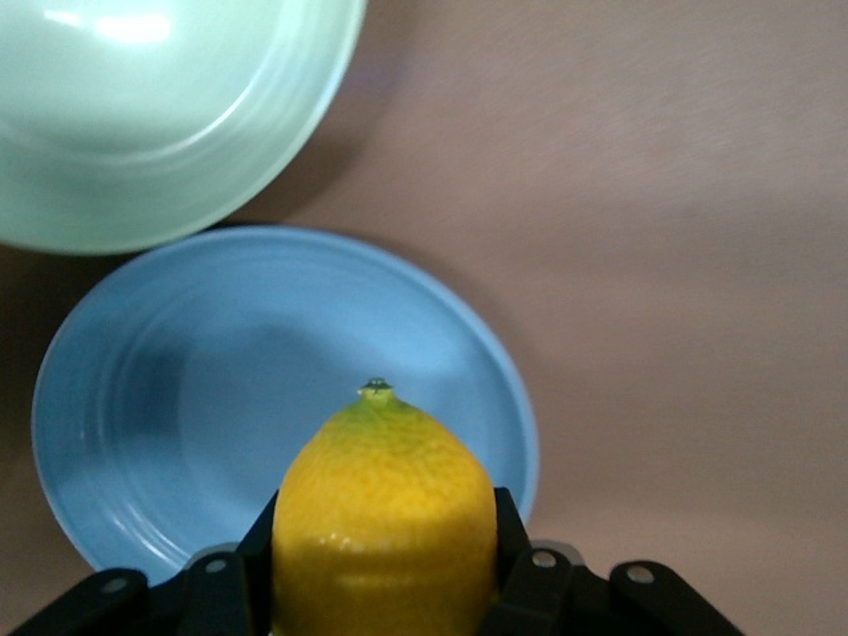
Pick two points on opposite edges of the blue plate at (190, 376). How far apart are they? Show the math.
Real size ~ 18.2 cm
Edges: (33, 433), (503, 350)
Size in the image = sqrt((503 - 33)**2 + (433 - 350)**2) = 477 px
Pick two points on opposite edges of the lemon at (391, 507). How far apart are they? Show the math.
Real size ~ 5.3 cm
Edges: (276, 507), (494, 507)
Size in the image = 494 - 276 = 218 px
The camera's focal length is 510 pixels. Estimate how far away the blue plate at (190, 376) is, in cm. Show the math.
Distance = focal length * real size / size in the image = 510 * 18.2 / 477 = 19.5 cm
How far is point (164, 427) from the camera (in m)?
0.214
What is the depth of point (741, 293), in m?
0.203
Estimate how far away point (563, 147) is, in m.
0.185
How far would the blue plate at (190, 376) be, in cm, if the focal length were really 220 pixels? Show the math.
Distance = focal length * real size / size in the image = 220 * 18.2 / 477 = 8.4 cm
